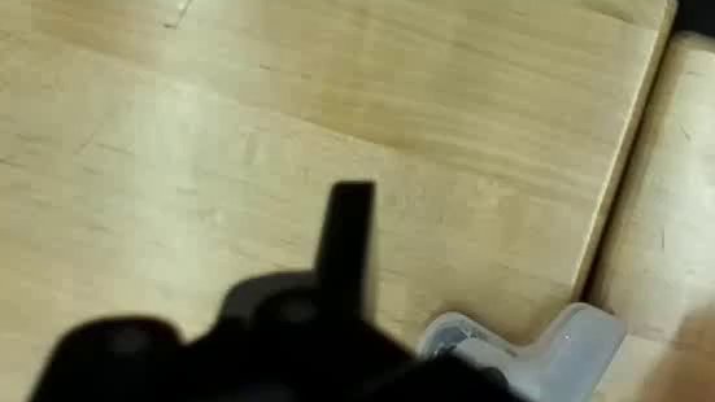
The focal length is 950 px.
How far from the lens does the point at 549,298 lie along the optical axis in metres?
0.39

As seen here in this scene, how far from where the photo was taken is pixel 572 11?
380 mm

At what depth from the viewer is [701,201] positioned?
15.05 inches

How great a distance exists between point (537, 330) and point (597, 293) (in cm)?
2.9

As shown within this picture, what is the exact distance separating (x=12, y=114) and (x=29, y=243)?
5.3cm

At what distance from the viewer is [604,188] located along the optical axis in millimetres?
387

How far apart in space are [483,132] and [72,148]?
168mm

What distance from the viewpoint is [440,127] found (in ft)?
1.28

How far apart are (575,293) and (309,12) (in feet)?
0.52

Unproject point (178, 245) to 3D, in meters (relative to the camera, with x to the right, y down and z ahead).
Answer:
(-0.072, 0.018, 0.406)

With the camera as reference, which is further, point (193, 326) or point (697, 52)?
point (193, 326)

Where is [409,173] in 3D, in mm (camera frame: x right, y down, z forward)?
(22, -12, 393)

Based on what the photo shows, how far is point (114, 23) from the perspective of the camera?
395 millimetres

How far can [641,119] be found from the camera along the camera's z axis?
390mm

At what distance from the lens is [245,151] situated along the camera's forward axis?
0.40m

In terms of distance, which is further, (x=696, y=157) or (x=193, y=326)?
(x=193, y=326)

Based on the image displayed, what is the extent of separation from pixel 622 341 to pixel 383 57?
0.15m

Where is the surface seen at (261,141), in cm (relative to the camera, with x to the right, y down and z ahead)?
(-3.9, -2.5, 39.7)

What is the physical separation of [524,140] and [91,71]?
0.586ft

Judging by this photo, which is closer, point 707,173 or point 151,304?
point 707,173

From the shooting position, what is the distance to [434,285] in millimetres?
397
